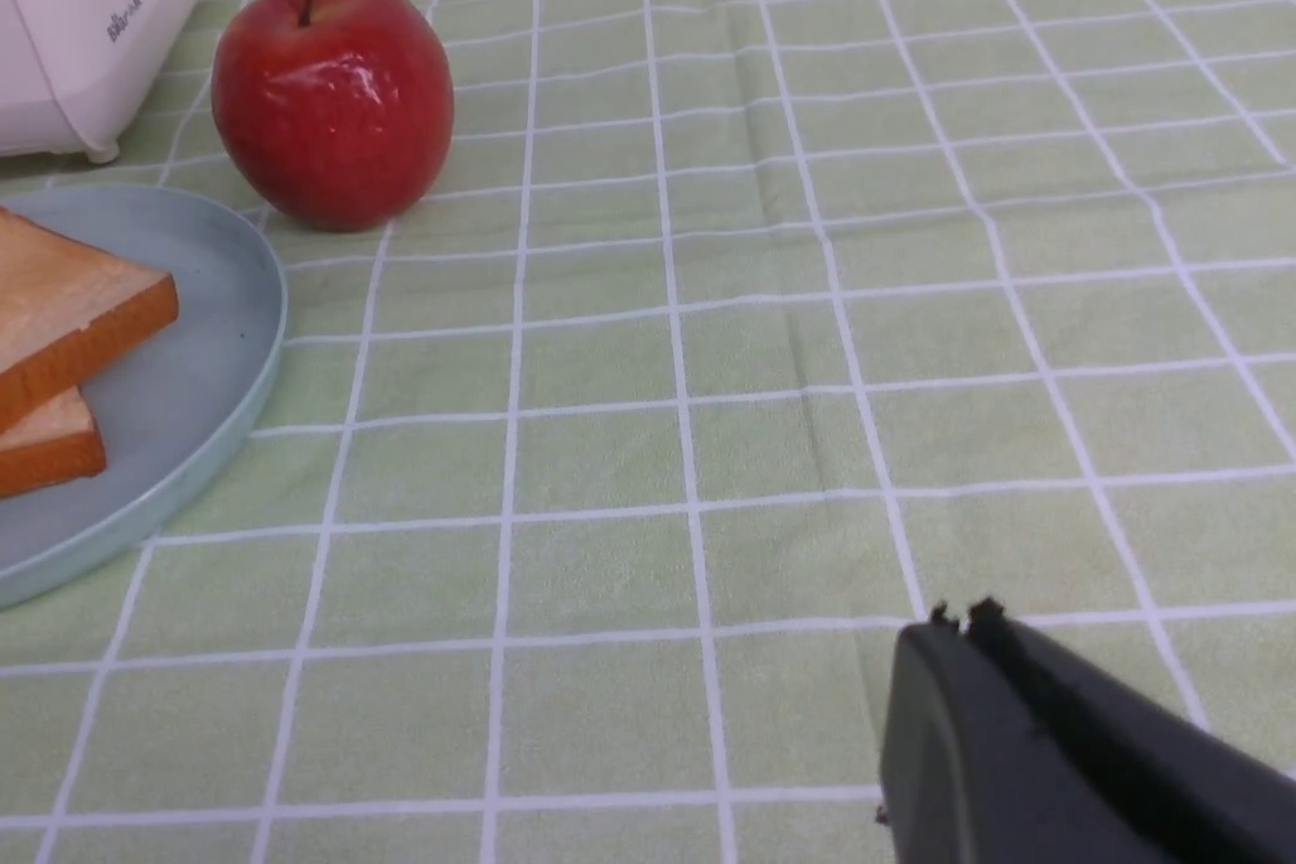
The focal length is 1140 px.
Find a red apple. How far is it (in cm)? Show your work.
Pixel: (332, 77)
Edges: (244, 176), (428, 22)
Size in the image = √((428 - 244)² + (176 - 22)²) = 240 px
Real size ≈ 7.8 cm
Depth = focal length · real size / size in the image = 1140 · 7.8 / 240 = 37.0 cm
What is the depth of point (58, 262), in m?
0.344
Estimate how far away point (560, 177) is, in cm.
40.6
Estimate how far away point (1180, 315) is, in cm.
30.8
